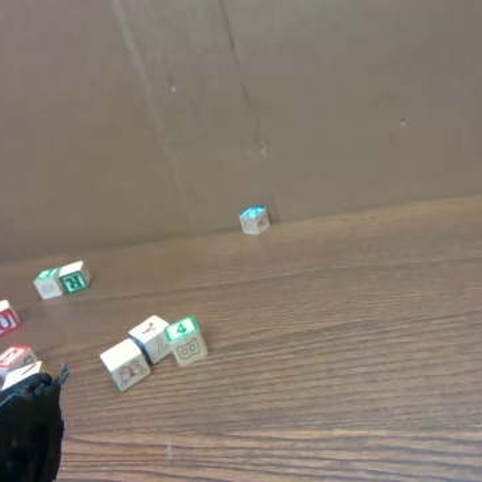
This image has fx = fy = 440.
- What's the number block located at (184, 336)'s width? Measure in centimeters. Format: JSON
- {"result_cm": 2.8}
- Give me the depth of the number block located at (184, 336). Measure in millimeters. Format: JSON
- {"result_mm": 395}
